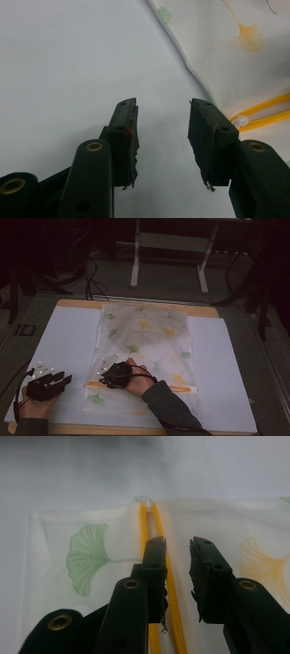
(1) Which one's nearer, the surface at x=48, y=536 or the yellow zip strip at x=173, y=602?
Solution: yellow zip strip at x=173, y=602
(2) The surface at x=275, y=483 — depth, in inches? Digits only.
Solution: 7.5
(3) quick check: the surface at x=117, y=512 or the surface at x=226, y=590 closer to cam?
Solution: surface at x=226, y=590
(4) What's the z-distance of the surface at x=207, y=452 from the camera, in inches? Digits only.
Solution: 7.9
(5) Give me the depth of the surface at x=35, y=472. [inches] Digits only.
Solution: 7.1
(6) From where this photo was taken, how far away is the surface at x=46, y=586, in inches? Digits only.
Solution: 5.7
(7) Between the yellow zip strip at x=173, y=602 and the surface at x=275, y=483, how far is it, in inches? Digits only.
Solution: 6.4
